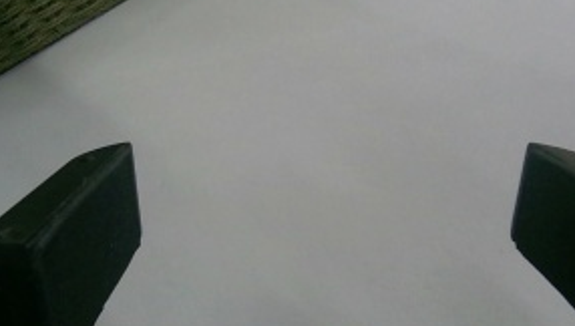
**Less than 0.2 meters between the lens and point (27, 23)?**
Nope.

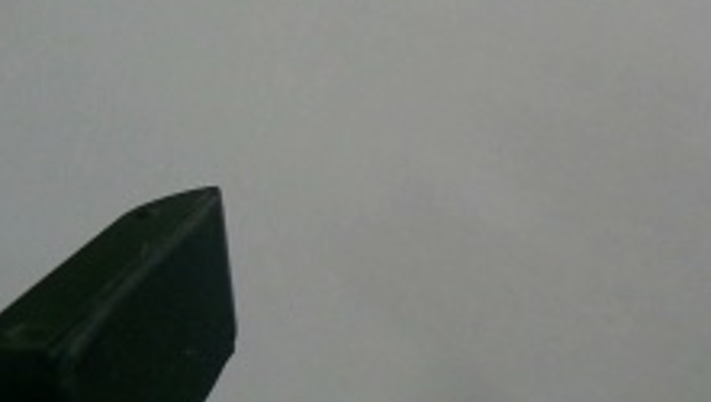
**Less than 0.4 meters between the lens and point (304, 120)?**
Yep.

